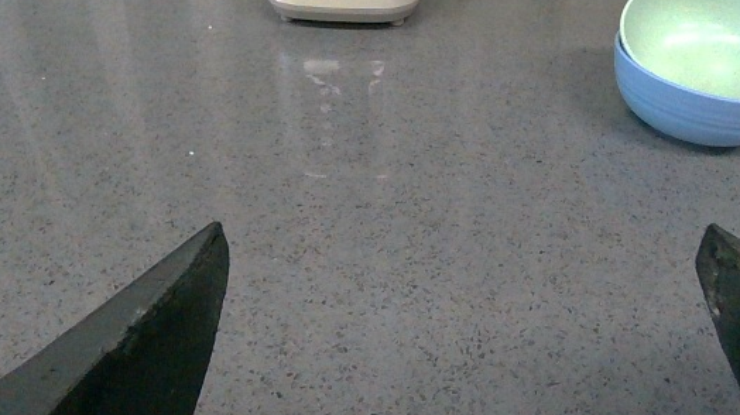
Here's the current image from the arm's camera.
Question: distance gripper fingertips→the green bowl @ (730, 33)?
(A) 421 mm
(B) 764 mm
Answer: A

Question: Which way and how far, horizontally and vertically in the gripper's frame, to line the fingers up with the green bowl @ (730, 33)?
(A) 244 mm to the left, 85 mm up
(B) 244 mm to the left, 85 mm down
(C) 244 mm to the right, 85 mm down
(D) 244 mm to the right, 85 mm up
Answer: C

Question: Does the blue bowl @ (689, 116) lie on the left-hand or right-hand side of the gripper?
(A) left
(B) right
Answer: B

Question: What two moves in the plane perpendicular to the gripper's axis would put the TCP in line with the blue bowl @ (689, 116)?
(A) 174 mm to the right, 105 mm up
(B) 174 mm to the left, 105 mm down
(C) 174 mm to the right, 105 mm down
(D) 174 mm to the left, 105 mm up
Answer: C

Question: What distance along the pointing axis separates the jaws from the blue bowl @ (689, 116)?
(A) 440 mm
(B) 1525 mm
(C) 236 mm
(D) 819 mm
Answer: C

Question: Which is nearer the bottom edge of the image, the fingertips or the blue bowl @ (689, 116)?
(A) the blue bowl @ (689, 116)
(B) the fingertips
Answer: B

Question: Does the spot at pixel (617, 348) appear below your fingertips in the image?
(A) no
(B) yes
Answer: B

